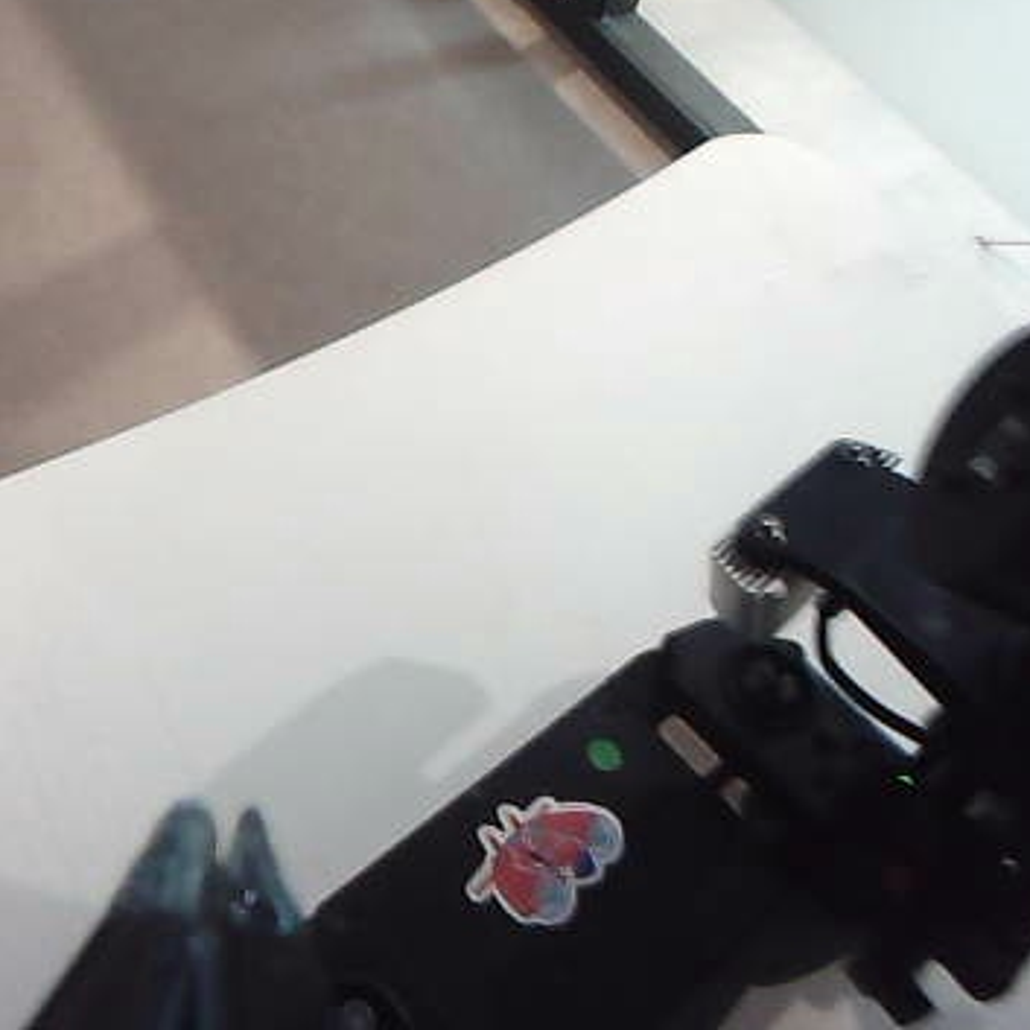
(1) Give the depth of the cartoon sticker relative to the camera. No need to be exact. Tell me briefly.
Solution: 15 inches or so.
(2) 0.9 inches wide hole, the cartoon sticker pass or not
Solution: no
